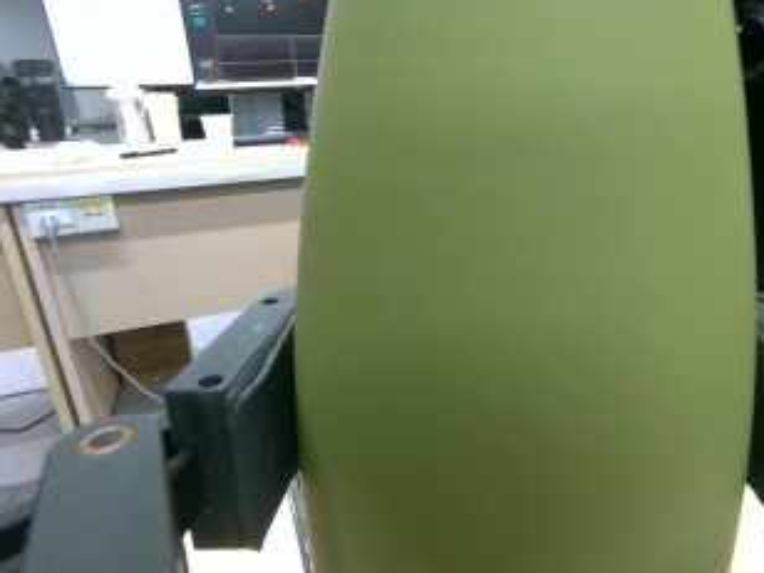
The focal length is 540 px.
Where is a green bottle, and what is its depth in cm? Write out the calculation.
Pixel: (527, 331)
Edges: (298, 275), (752, 275)
Span in the image = 752 − 298 = 454 px
True span ≈ 5.7 cm
Distance = focal length × true span / span in the image = 540 × 5.7 / 454 = 6.8 cm
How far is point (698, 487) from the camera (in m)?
0.067
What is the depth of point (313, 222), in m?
0.067
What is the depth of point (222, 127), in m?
1.371
